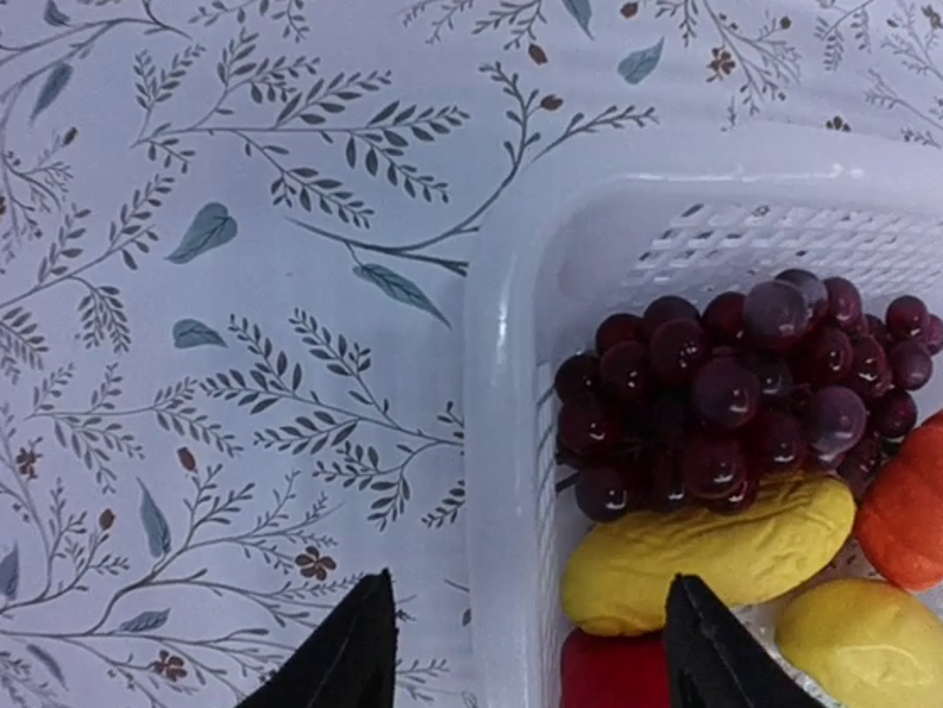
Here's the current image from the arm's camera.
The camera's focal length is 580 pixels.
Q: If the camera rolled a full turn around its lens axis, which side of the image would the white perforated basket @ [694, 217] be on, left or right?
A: Right.
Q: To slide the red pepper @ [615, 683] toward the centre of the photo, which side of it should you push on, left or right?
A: Right.
